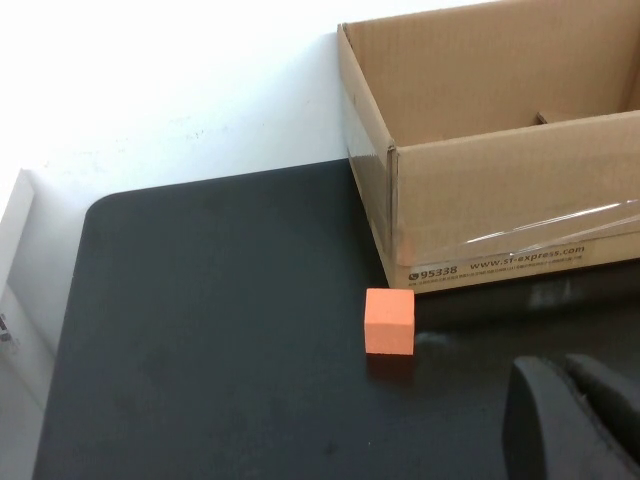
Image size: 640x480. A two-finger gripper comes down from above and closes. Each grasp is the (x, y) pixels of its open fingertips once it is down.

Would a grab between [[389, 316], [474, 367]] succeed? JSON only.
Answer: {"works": false, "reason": "finger_hits_object"}

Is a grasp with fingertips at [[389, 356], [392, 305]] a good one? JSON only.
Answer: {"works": false, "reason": "blocked"}

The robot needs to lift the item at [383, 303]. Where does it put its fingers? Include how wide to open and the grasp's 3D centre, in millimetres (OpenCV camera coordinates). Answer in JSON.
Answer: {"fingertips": [[341, 339], [439, 338]], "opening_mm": 76, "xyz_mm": [58, 71, 470]}

